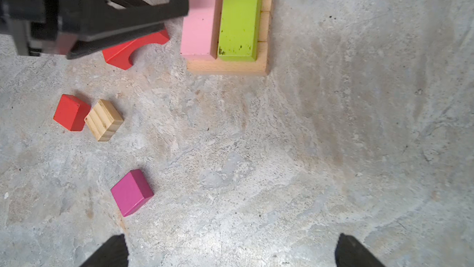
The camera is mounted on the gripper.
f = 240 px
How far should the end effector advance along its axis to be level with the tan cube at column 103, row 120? The tan cube at column 103, row 120: 16.0 centimetres.
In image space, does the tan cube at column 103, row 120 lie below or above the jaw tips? The tan cube at column 103, row 120 appears above the jaw tips in the frame.
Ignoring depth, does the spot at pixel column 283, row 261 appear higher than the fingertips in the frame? No.
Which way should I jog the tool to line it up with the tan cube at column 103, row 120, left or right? The answer is left.
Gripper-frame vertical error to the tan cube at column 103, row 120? You'd move 3.2 centimetres down.
